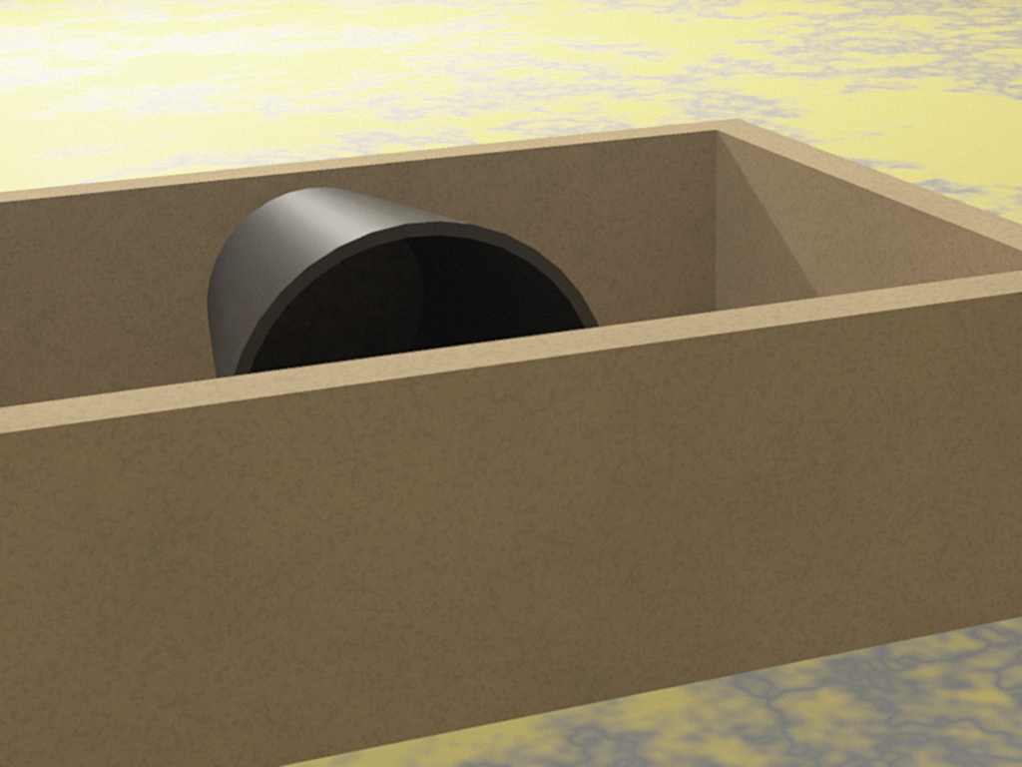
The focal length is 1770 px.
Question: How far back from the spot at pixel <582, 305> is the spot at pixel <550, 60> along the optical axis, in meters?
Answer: 0.774 meters

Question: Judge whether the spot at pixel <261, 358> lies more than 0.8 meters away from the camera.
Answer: no

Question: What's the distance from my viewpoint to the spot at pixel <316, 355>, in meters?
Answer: 0.476 meters

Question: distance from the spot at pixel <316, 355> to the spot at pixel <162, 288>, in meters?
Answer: 0.053 meters

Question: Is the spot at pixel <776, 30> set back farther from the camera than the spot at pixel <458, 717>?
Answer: yes

